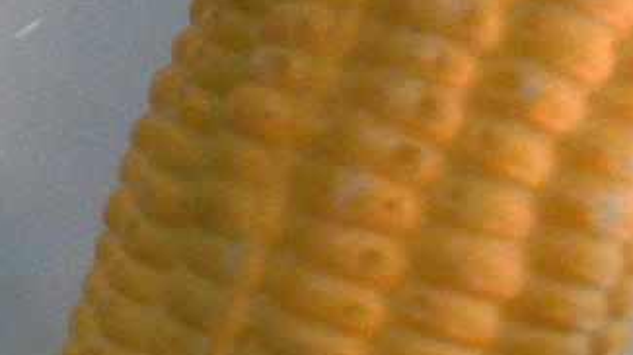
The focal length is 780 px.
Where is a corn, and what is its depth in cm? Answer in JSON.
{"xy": [411, 170], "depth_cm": 5.6}
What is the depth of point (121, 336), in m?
0.066
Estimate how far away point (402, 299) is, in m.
0.057
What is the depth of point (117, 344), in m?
0.066
